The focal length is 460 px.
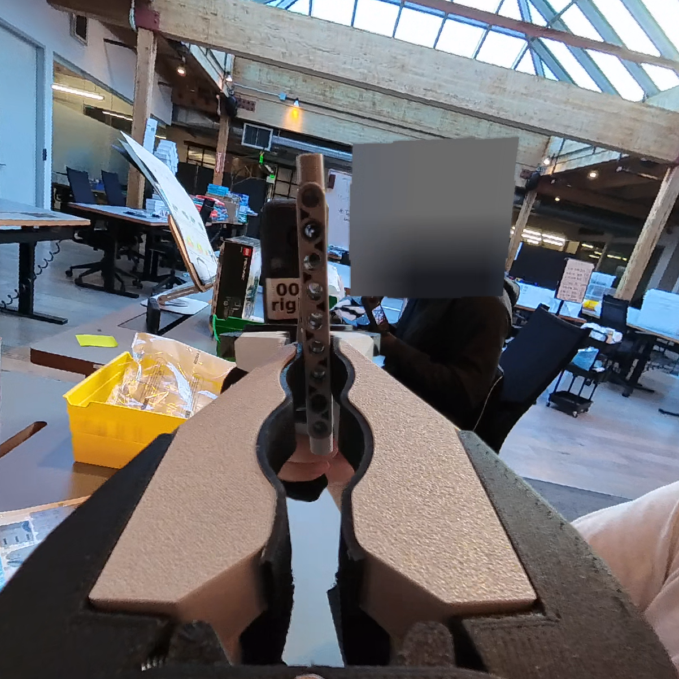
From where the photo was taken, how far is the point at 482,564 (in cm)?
6.6

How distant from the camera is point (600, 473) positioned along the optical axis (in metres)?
2.88

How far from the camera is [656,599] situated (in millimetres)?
331

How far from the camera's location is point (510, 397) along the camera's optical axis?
1.33m

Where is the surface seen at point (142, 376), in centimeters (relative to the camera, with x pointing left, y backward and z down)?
(30.3, -68.0, 6.3)

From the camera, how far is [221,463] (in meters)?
0.09

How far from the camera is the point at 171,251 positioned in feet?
15.98

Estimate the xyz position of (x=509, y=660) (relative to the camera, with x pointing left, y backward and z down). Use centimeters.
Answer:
(-2.1, -5.4, 4.1)

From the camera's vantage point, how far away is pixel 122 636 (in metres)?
0.06

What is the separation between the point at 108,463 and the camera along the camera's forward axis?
1.979 feet

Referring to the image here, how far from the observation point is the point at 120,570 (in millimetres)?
64
